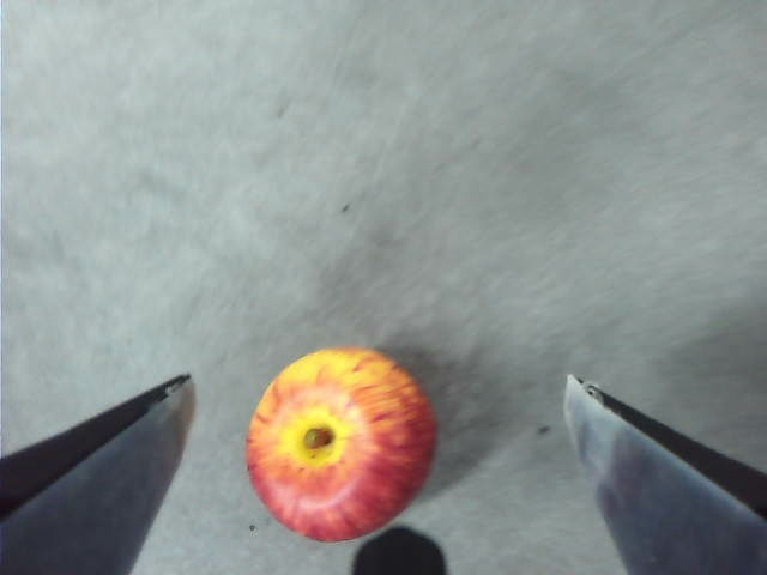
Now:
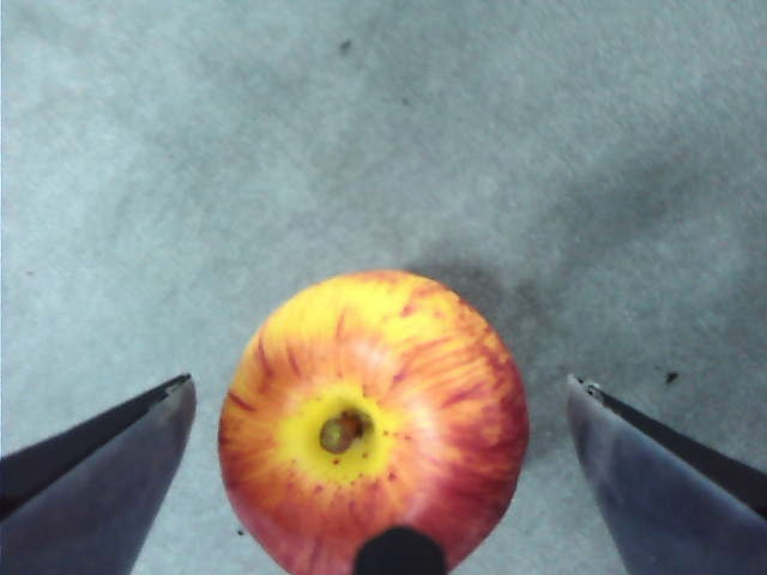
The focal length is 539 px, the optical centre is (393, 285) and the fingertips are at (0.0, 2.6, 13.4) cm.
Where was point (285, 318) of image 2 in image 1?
[290, 370]
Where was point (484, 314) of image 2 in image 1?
[415, 378]
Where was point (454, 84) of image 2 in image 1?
[412, 234]
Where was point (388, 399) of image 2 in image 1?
[342, 417]
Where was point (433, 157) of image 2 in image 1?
[396, 278]
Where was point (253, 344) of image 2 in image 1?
[271, 386]
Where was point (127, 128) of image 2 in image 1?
[203, 251]
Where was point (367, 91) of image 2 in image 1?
[356, 236]
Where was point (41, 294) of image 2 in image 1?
[134, 356]
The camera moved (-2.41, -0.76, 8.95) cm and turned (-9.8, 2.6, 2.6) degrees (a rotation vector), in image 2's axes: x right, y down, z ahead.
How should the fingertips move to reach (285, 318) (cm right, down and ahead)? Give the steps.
In image 1: (290, 370)
Lens distortion: small
Corrected for the turn = (290, 370) rotated by (9.8, -2.6, -2.6) degrees = (268, 283)
Parallax in y = 283 - 318 = -35 px
Pixels from centre = 283 - 285 = -2 px
Depth = (focal length × move down - pixels from centre × move ahead) / parallax = (539 × (-0.76) - (-2) × 8.95) / (-35) = (-409.64 - (-17.9)) / (-35) = -391.74 / (-35) = 11.2 cm
Right of the camera = (x - centre x) × depth / focal length = (285 - 393) × 11.2 / 539 = -2.2 cm
Down from the camera = (y - centre y) × depth / focal length = (318 - 285) × 11.2 / 539 = 0.7 cm
Offset = (right, down, depth) - fingertips = (-2.2, 0.7, 11.2) - (0.0, 2.6, 13.4) = (-2.2, -1.9, -2.2) cm
Between the fingers? no
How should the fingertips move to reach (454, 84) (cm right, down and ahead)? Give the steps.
In image 1: (412, 234)
Lens distortion: small
Corrected for the turn = (412, 234) rotated by (9.8, -2.6, -2.6) degrees = (383, 138)
Parallax in x = 383 - 454 = -71 px
Pixels from centre = 383 - 393 = -10 px
Depth = (focal length × move right - pixels from centre × move ahead) / parallax = (539 × (-2.41) - (-10) × 8.95) / (-71) = (-1298.99 - (-89.5)) / (-71) = -1209.49 / (-71) = 17.0 cm
Right of the camera = (x - centre x) × depth / focal length = (454 - 393) × 17.0 / 539 = 1.9 cm
Down from the camera = (y - centre y) × depth / focal length = (84 - 285) × 17.0 / 539 = -6.3 cm
Offset = (right, down, depth) - fingertips = (1.9, -6.3, 17.0) - (0.0, 2.6, 13.4) = (1.9, -8.9, 3.6) cm
Between the fingers? no
